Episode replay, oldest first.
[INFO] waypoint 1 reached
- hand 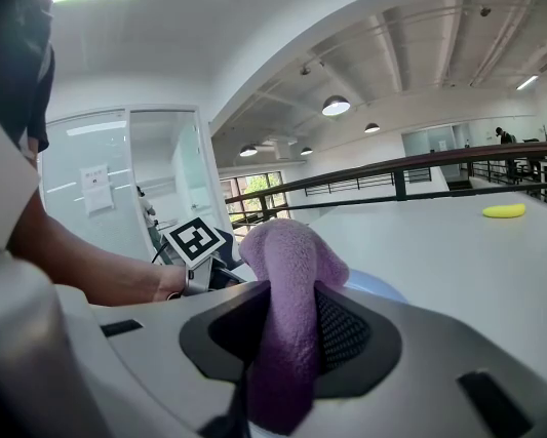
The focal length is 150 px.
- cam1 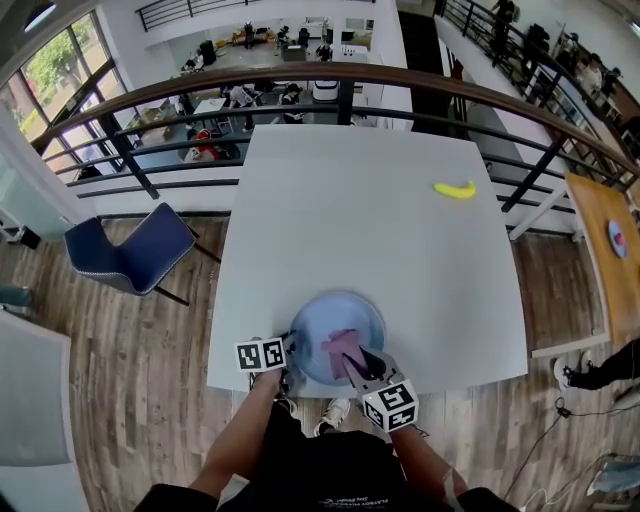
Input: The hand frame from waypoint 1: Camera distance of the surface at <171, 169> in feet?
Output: 7 feet
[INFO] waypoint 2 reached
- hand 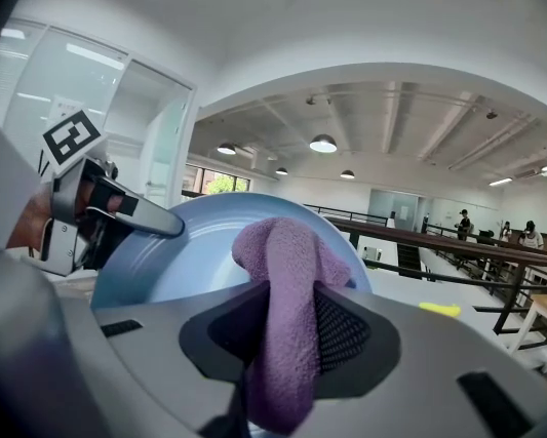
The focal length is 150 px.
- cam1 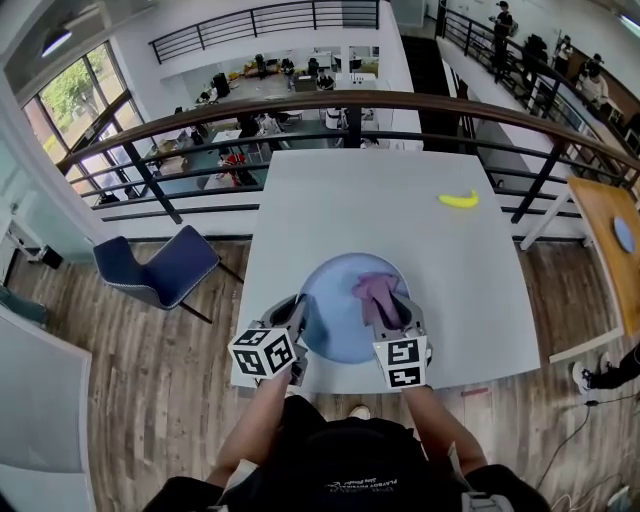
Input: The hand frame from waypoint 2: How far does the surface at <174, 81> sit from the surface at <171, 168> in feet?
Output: 4 feet
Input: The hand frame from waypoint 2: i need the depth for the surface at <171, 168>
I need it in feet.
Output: 6 feet
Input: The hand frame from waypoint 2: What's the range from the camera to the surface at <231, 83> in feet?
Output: 5 feet
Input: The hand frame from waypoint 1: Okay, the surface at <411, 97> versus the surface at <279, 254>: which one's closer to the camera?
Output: the surface at <279, 254>
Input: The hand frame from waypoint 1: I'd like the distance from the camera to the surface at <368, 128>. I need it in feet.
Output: 14 feet
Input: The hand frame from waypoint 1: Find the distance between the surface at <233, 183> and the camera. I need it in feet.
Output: 21 feet
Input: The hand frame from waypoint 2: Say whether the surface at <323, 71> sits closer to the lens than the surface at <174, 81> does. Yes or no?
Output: yes
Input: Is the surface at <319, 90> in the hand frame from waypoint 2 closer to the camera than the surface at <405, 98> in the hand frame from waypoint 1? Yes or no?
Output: yes
